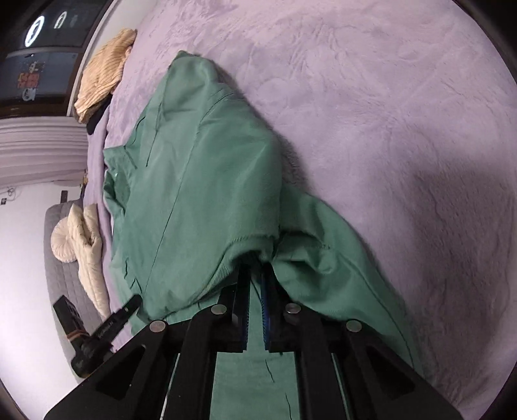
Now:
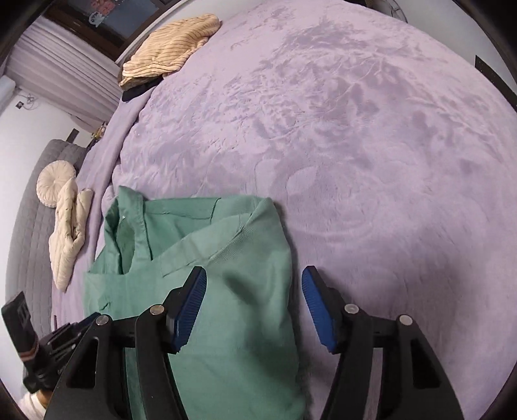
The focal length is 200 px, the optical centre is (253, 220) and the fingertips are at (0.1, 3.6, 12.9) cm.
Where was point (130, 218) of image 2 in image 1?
[117, 161]
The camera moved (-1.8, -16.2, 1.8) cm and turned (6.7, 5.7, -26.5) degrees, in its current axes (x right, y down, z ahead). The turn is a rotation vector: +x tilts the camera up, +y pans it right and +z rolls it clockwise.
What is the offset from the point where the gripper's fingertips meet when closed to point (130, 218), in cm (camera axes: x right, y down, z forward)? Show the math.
Match in image 1: (117, 161)
Lens distortion: too large to triangulate
Estimated depth ≈ 24.2 cm
Right of the camera ≈ -17.2 cm
Down from the camera ≈ -0.2 cm
Offset = (right, down, depth) - fingertips = (-17.2, -0.2, 24.2) - (0.1, 3.6, 12.9) = (-17.3, -3.8, 11.3) cm
Is that point where the fingertips would close? no
